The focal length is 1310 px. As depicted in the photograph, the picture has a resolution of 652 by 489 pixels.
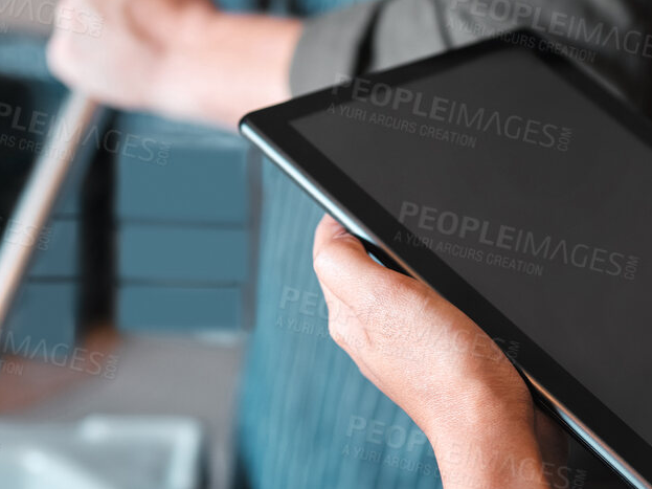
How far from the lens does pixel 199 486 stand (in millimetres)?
966

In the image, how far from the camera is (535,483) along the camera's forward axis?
40 centimetres

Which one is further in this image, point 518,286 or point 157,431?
point 157,431

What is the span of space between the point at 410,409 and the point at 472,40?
0.26m

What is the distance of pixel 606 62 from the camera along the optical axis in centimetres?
67

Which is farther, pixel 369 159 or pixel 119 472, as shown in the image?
pixel 119 472

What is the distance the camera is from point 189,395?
201 cm

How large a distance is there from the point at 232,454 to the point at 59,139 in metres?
0.34

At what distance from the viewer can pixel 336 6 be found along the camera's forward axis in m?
0.83

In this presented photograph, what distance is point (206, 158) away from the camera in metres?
1.93

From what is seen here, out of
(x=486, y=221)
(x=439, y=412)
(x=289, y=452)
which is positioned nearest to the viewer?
(x=439, y=412)

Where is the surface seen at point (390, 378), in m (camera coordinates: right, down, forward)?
(0.02, 0.05, 0.46)

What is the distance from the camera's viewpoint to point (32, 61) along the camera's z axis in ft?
6.44

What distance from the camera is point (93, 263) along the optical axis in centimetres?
213

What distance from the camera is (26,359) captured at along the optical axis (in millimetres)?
2111

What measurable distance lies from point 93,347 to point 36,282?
188 mm

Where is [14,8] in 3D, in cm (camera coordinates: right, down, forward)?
(-45, -34, 197)

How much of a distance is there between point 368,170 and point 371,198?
0.01 metres

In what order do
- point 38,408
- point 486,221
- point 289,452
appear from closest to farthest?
1. point 486,221
2. point 289,452
3. point 38,408

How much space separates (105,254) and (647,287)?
5.70 feet

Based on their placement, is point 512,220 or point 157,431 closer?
point 512,220

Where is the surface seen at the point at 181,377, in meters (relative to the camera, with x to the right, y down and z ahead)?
(-0.22, 0.21, 2.05)

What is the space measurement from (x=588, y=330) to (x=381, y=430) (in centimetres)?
27
